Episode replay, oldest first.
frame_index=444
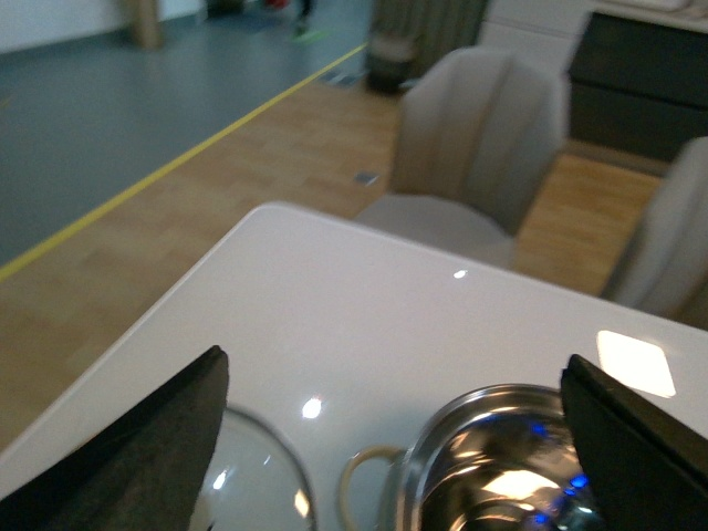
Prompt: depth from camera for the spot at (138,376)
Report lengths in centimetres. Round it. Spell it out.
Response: forty-eight centimetres

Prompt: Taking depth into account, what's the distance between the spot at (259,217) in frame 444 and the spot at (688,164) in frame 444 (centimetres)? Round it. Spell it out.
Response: eighty-nine centimetres

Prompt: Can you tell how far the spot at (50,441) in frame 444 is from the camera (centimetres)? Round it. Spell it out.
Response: forty-two centimetres

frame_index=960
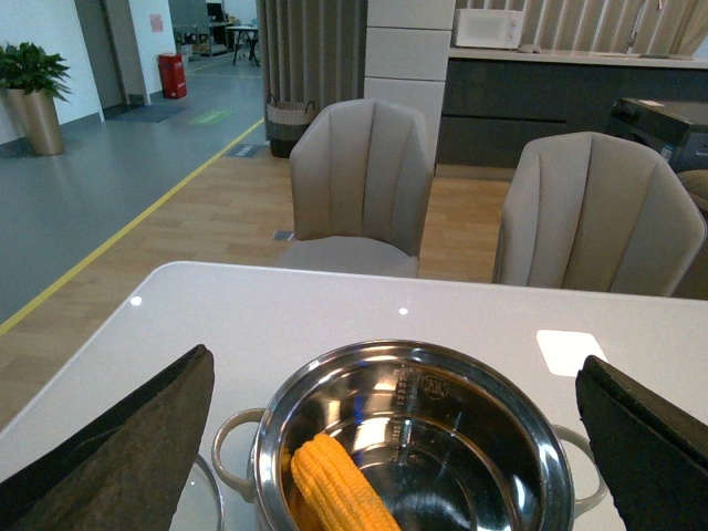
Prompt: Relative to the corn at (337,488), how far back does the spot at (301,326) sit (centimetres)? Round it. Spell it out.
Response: thirty-seven centimetres

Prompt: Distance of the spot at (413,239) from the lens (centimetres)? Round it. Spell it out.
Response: one hundred forty-nine centimetres

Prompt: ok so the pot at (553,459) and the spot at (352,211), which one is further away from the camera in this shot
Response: the spot at (352,211)

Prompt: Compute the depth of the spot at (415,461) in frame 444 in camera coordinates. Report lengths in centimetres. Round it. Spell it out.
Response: thirty centimetres

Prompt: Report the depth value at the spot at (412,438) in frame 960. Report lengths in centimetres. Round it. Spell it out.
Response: forty-four centimetres

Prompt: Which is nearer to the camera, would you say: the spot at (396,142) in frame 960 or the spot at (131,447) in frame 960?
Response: the spot at (131,447) in frame 960

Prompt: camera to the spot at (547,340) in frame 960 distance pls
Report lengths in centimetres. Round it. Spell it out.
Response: seventy centimetres

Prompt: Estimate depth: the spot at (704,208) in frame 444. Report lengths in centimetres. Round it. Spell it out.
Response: ninety-three centimetres

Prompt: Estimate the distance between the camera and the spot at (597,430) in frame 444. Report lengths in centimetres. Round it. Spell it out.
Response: nine centimetres

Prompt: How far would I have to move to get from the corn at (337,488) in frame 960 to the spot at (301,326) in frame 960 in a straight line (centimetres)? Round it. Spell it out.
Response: thirty-eight centimetres

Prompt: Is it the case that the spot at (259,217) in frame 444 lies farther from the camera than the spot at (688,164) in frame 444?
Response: no

